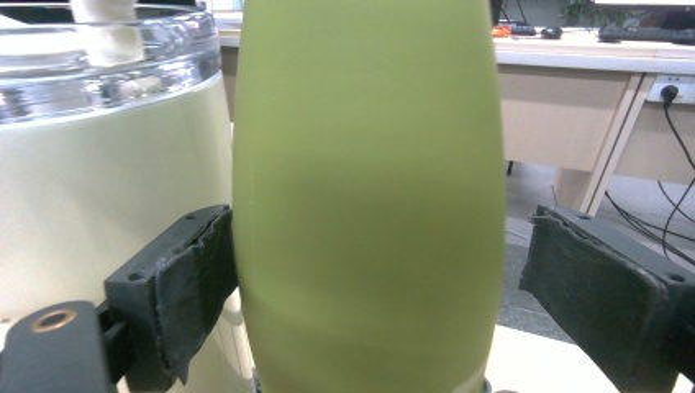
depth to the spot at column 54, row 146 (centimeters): 7.8
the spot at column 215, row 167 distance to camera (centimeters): 11.4
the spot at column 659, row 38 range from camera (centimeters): 117.0
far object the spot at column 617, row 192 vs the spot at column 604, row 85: spot at column 617, row 192
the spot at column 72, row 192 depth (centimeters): 8.2
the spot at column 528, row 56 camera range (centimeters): 113.2
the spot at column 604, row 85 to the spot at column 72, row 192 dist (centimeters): 140.8
